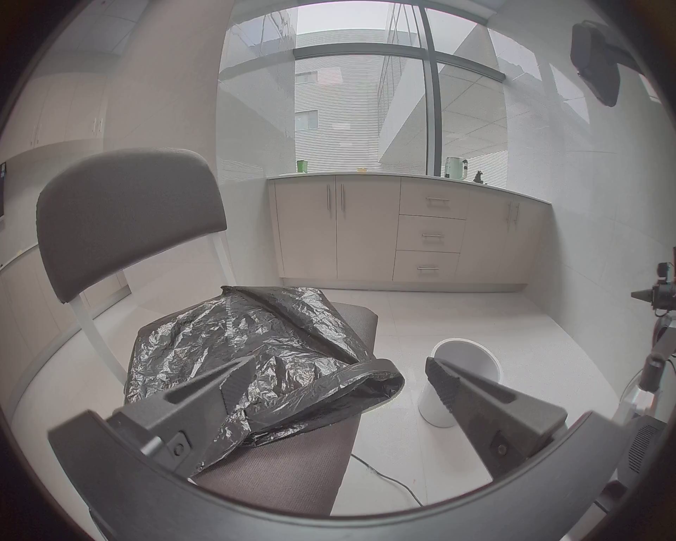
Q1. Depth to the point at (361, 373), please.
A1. About 17.6 cm

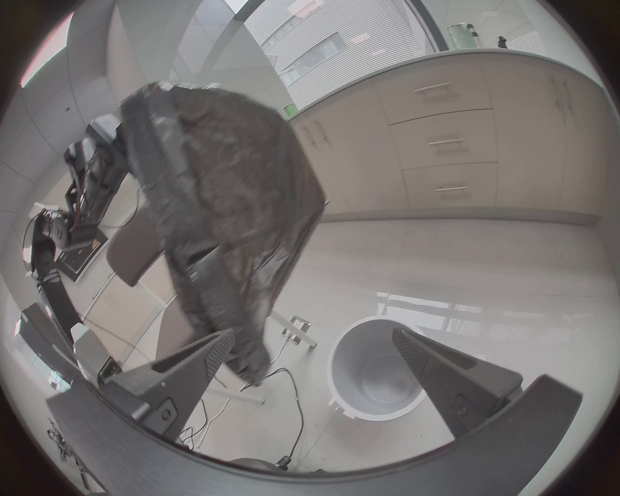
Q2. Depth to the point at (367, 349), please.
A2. About 42.9 cm

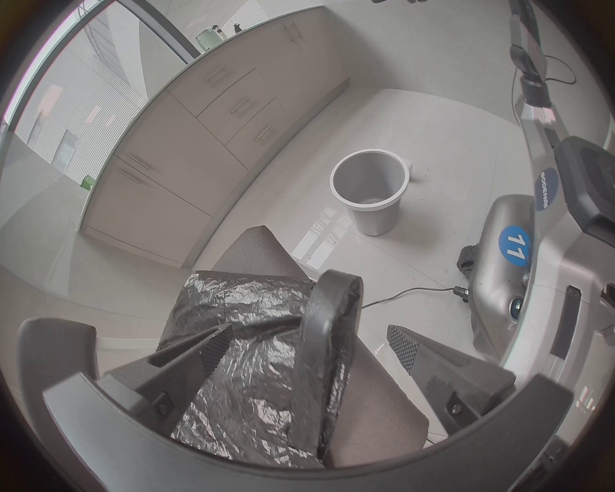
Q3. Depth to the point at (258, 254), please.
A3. About 22.8 cm

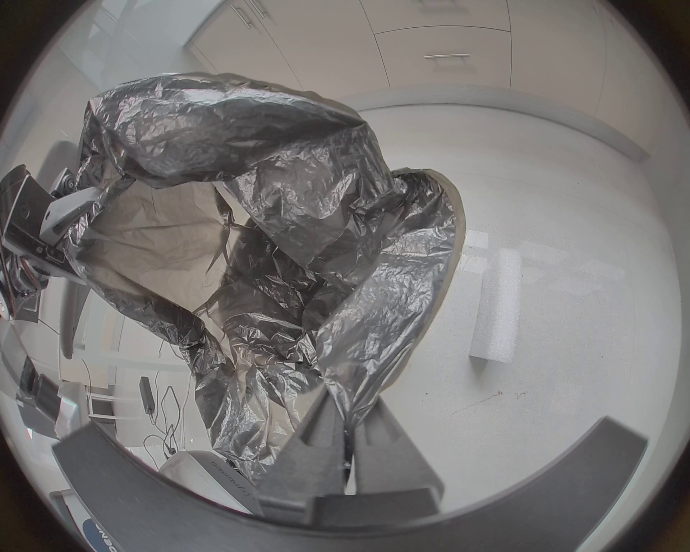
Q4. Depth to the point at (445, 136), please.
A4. About 47.1 cm

